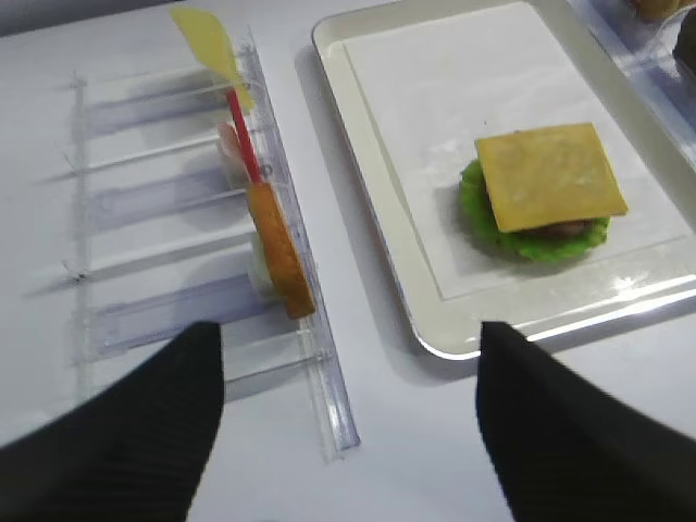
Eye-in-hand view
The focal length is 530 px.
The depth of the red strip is 40.9 cm.
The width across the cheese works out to 9.2 cm.
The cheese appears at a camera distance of 39.2 cm.
